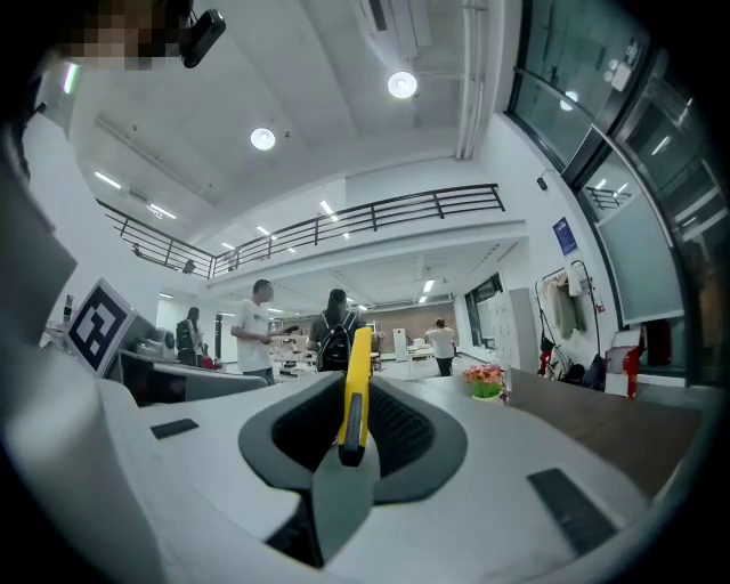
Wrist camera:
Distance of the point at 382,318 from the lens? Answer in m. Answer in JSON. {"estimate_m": 6.56}
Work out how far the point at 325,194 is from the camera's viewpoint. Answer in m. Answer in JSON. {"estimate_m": 4.31}
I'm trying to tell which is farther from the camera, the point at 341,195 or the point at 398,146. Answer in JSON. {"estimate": "point at 341,195"}
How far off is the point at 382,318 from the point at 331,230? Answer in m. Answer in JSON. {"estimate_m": 4.14}
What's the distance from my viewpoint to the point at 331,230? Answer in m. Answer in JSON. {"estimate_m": 3.41}
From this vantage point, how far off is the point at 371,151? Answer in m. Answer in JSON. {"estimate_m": 3.32}
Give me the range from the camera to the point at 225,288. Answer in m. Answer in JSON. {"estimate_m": 4.07}
